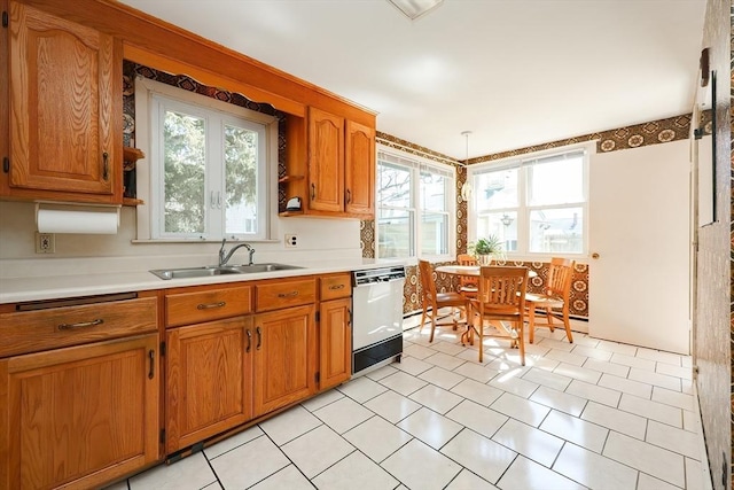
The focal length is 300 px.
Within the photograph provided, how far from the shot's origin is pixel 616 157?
11.0ft

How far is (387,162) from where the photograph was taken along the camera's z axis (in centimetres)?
393

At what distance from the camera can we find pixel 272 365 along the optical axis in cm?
192

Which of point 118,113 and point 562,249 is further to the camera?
point 562,249

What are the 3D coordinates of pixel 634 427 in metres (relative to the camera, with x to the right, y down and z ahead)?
(1.66, 1.13, 1.88)

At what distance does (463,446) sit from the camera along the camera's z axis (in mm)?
1701

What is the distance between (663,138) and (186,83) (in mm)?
4764

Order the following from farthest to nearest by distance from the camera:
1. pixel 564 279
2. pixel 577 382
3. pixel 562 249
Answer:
pixel 562 249 → pixel 564 279 → pixel 577 382

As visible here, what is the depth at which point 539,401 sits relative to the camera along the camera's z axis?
217 cm

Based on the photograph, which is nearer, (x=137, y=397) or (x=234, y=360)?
(x=137, y=397)

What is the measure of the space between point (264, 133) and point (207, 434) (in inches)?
89.2

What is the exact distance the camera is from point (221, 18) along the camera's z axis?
70.7 inches

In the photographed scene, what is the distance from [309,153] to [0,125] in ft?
5.49

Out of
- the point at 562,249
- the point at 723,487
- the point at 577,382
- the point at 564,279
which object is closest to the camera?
the point at 723,487

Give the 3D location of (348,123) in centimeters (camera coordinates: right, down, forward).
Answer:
(-18, -113, 281)

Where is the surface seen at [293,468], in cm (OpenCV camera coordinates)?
(-38, 115, 155)

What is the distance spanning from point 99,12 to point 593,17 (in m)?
2.82

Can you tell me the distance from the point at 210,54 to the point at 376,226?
2.33 m

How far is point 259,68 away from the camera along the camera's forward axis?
2.25 m

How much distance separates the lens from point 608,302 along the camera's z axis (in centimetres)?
340

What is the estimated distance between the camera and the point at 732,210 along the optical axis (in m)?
0.95

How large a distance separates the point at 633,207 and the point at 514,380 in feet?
7.83

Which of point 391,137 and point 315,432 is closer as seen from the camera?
point 315,432
